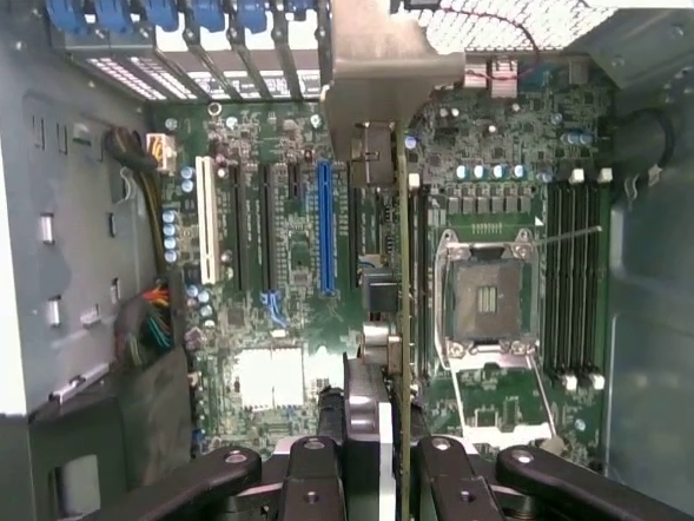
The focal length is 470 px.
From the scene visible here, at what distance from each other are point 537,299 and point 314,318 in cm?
16.4

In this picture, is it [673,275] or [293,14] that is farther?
[673,275]

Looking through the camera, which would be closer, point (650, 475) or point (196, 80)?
point (196, 80)

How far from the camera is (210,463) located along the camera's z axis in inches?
3.75

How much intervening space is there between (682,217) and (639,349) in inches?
3.73

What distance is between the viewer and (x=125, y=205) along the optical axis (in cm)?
28.9

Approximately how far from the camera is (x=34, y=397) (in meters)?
0.20

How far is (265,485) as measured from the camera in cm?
9.5

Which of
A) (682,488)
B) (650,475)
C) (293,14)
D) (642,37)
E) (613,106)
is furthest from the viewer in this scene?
(613,106)

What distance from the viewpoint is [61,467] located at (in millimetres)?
201

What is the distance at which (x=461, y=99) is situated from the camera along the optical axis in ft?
1.06

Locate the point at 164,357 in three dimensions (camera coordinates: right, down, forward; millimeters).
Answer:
(-111, 59, 279)

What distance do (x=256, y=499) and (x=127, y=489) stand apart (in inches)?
6.86

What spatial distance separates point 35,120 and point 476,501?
22.6cm

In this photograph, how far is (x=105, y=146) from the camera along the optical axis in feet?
0.86

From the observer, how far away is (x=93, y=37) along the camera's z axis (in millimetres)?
210

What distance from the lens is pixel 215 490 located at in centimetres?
8.8

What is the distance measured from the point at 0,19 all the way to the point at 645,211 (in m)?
0.36

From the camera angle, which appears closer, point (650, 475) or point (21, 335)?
point (21, 335)

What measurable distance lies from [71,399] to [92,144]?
0.13 meters

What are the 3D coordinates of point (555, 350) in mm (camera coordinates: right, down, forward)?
(154, 67, 342)

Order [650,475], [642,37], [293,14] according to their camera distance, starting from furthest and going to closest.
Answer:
[650,475], [642,37], [293,14]

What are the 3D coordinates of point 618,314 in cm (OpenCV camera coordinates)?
(19.5, 3.9, 33.1)
